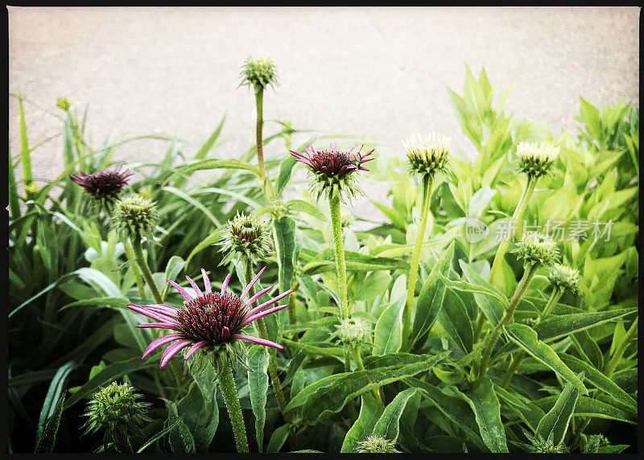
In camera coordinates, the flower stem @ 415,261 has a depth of 16.4 inches.
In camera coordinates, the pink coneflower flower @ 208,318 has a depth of 13.1 inches.
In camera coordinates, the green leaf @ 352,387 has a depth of 15.7 inches.
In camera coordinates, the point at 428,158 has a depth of 15.4 inches.
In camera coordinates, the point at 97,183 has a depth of 17.5 inches.
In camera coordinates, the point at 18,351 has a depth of 23.4 inches.
